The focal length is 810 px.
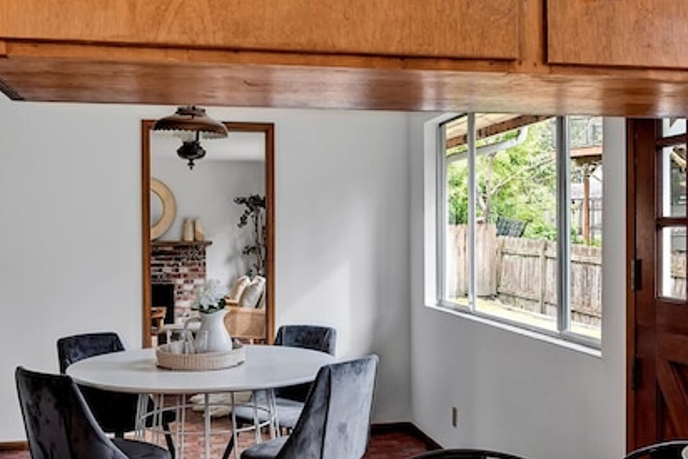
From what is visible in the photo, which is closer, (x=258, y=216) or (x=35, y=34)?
(x=35, y=34)

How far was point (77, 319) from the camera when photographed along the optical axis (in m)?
5.31

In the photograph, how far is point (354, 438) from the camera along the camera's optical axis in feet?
10.7

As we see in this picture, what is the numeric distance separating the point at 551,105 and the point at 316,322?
4.33 m

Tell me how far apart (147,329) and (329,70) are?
179 inches

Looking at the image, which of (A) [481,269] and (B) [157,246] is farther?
(B) [157,246]

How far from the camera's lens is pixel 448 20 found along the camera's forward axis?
1066mm

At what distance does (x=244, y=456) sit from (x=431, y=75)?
259cm

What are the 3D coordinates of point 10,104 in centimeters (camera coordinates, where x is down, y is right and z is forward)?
(-79, -210, 526)

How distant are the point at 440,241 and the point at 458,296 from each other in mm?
449

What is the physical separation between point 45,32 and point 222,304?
2.85 meters

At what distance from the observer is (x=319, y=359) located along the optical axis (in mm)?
3861

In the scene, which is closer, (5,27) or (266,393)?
(5,27)

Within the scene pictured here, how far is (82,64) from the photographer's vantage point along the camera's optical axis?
1046 millimetres

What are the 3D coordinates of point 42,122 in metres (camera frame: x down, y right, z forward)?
(-0.68, -1.91, 5.27)

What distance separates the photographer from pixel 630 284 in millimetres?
2871

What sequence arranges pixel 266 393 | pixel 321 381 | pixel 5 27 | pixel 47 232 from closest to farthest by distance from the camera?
pixel 5 27 → pixel 321 381 → pixel 266 393 → pixel 47 232

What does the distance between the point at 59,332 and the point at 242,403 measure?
166 cm

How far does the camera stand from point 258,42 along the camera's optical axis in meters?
1.03

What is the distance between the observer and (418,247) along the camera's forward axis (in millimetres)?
5426

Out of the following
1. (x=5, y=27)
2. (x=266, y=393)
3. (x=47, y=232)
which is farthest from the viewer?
(x=47, y=232)

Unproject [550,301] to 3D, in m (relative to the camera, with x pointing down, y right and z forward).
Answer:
(0.33, 0.94, 3.65)

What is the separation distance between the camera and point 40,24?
3.26 ft
